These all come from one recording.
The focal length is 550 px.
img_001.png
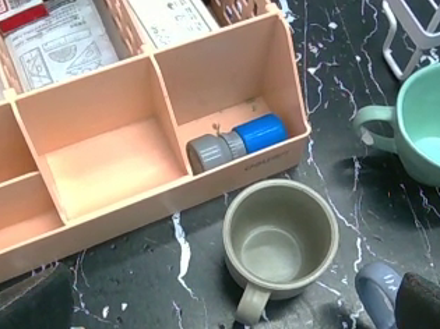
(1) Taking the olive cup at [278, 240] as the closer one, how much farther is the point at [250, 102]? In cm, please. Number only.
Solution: 5.5
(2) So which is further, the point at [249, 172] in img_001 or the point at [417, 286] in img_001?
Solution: point at [249, 172] in img_001
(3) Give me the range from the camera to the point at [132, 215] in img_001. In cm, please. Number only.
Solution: 34.0
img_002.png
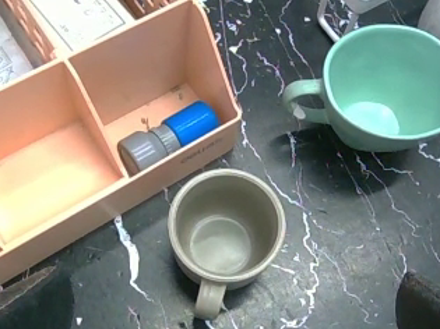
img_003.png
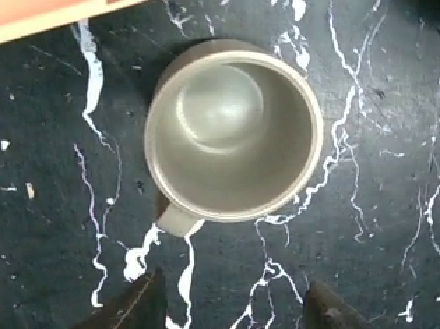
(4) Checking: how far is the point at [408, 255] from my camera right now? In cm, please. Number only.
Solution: 29.6
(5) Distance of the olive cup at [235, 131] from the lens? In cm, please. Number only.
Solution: 25.3
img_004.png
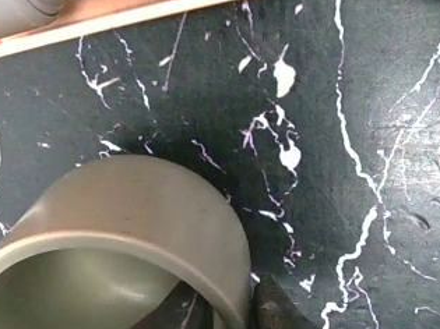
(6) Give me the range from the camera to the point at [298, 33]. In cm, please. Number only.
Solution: 14.2
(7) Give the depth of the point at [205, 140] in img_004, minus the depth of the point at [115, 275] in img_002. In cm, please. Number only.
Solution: -18.5
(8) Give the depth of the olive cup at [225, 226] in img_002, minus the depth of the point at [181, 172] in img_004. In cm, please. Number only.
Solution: 21.3
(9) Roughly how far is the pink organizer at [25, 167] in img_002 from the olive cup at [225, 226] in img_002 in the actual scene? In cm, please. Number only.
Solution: 12.9
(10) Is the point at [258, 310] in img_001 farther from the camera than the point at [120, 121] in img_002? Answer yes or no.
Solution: no
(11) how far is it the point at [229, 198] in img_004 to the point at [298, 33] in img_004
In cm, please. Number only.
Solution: 5.1
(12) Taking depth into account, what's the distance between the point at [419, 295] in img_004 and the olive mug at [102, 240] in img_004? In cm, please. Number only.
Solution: 10.2
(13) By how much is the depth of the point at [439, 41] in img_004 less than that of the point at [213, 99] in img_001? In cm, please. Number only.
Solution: 24.9
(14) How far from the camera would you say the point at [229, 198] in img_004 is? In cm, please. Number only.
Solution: 16.2
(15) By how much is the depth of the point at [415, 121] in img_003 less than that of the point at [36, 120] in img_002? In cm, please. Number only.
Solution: 6.1
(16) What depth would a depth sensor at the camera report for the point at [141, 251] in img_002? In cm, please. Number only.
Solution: 35.0
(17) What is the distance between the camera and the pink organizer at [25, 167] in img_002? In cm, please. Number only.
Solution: 33.8
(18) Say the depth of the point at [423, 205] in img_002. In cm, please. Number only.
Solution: 37.9
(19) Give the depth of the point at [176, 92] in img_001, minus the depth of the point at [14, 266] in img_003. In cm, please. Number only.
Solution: 8.8
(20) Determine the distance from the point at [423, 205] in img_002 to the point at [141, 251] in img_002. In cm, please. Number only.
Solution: 19.7
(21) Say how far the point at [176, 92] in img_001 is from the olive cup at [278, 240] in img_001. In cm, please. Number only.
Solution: 11.6
